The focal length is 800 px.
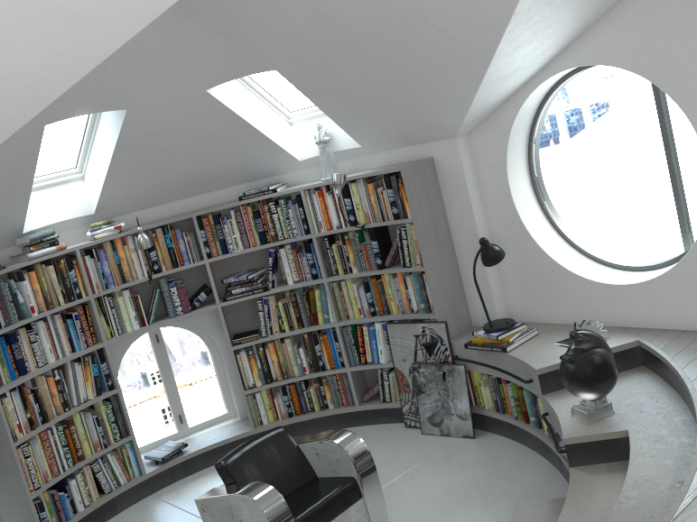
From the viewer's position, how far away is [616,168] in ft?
79.4

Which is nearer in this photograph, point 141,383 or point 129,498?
point 129,498

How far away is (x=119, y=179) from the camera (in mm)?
6142

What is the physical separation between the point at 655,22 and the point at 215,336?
4.30 metres

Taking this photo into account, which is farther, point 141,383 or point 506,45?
point 141,383

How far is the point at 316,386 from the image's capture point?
6773 mm

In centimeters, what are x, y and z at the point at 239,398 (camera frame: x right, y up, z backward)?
(-95, -120, -708)

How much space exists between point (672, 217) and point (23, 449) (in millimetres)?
21488

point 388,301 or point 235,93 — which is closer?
point 235,93

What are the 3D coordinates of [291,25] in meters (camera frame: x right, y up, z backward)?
(-0.33, 1.36, -4.57)

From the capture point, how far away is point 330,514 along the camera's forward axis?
15.2 ft

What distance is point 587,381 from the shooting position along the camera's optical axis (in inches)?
175

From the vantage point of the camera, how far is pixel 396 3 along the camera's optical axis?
13.4 ft

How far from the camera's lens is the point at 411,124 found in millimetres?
5742

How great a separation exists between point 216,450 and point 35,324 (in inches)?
71.0

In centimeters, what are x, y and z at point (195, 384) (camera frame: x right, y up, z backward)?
(-625, -504, -3313)

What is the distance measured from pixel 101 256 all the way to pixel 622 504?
422cm

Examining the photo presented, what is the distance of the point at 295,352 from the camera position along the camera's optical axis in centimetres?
670

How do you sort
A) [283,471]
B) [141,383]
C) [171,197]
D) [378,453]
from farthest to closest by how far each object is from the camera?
[141,383] > [171,197] > [378,453] > [283,471]

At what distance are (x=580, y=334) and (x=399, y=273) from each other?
1.98m

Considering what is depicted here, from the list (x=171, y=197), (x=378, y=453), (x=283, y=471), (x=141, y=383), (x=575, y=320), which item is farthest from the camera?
(x=141, y=383)

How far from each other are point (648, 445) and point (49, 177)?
459 cm

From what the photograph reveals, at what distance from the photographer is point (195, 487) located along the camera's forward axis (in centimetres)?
638
